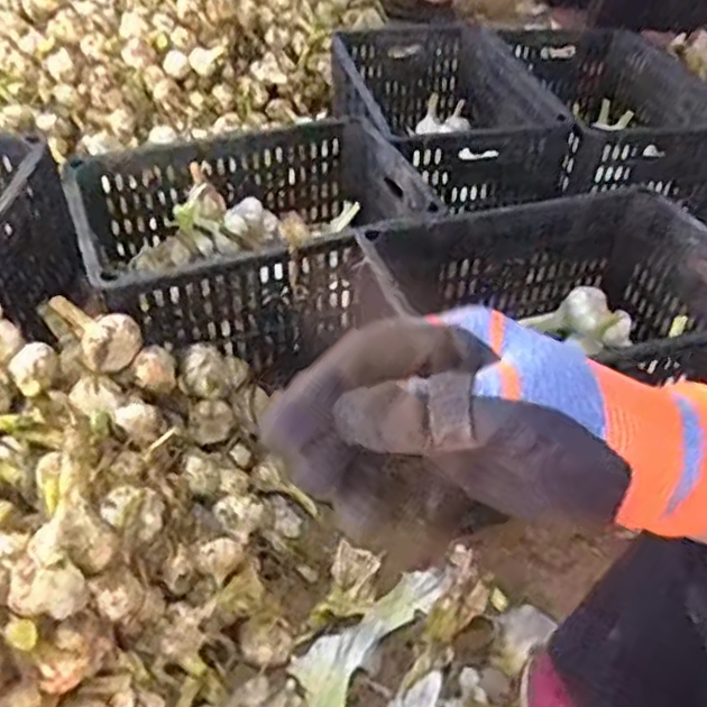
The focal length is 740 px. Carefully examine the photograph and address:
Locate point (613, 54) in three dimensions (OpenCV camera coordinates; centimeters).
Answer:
(39.2, -45.1, 111.9)

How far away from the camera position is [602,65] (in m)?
1.150

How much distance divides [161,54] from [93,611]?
97.4 cm

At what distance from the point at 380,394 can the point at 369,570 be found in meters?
0.566

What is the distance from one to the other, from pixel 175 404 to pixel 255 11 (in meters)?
0.796

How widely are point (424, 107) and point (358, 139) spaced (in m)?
0.327

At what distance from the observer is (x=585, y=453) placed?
248 millimetres

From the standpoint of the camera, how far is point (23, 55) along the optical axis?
1261 millimetres

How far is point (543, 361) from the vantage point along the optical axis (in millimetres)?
257

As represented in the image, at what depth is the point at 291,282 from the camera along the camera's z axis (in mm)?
874

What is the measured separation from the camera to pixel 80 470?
651mm

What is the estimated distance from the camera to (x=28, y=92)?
123.9 cm

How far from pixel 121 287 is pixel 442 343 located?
1.924 ft

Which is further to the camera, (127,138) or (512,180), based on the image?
(127,138)

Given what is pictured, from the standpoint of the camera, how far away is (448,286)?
926mm

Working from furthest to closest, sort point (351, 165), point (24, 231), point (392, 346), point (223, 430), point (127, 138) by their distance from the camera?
point (127, 138) → point (351, 165) → point (24, 231) → point (223, 430) → point (392, 346)

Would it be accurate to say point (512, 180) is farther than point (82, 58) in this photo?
No

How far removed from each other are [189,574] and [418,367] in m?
0.526

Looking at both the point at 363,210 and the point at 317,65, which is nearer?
the point at 363,210

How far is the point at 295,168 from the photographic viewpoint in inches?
41.02

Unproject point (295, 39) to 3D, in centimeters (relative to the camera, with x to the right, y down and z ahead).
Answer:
(-10.3, -55.8, 132.4)

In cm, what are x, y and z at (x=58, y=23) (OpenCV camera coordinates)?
(-48.5, -54.4, 123.0)

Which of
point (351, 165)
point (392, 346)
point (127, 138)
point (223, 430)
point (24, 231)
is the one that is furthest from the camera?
point (127, 138)
